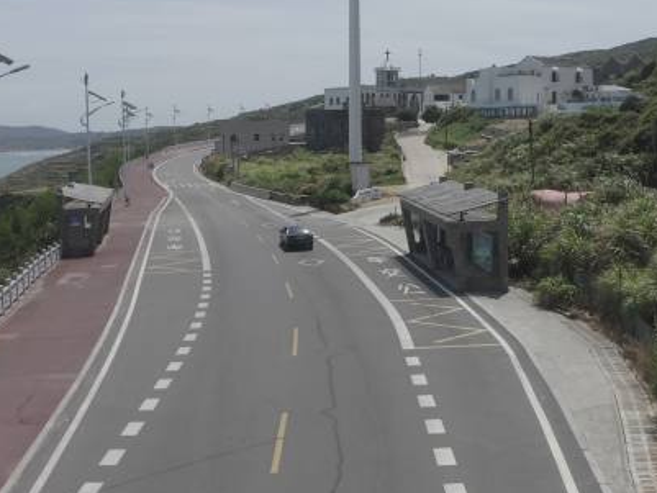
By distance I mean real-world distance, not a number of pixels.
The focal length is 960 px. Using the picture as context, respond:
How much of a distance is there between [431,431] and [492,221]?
1421 cm

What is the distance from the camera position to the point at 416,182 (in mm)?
77797

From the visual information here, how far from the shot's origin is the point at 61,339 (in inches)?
1075

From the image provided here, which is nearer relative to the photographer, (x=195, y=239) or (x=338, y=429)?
(x=338, y=429)

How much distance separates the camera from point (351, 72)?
75663 mm

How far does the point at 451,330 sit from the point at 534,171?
3172cm

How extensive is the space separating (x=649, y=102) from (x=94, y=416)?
57.8 metres

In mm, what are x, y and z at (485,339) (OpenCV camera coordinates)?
(4106, 2439, 24863)

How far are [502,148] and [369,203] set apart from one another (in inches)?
555

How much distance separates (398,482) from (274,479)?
80.3 inches

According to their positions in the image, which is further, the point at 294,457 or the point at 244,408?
the point at 244,408

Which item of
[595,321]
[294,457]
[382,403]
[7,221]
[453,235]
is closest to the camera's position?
[294,457]

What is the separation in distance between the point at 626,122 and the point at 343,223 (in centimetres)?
2072

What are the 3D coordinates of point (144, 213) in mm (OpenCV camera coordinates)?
(-12312, -2202, 65505)

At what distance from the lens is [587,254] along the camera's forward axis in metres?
28.0

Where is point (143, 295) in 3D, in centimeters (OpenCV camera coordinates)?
(-645, 172, 3401)

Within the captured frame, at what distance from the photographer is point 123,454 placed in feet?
56.7

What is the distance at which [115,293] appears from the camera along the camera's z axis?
3461 cm

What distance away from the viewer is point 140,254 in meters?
44.8

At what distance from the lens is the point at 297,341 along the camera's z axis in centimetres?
2579

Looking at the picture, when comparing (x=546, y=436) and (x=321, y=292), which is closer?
(x=546, y=436)

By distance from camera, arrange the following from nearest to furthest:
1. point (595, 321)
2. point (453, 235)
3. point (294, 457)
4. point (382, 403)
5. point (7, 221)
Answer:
point (294, 457) < point (382, 403) < point (595, 321) < point (453, 235) < point (7, 221)

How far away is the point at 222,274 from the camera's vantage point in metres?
38.2
